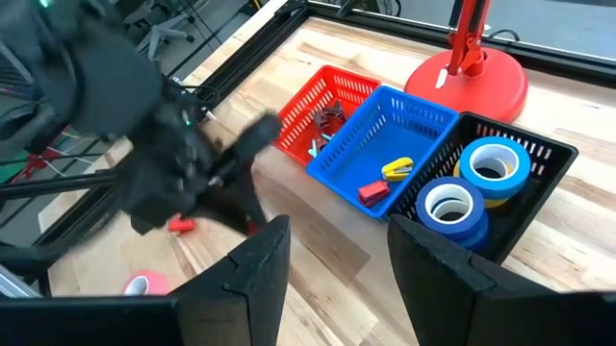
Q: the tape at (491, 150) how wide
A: 6.3 centimetres
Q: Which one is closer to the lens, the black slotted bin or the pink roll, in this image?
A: the black slotted bin
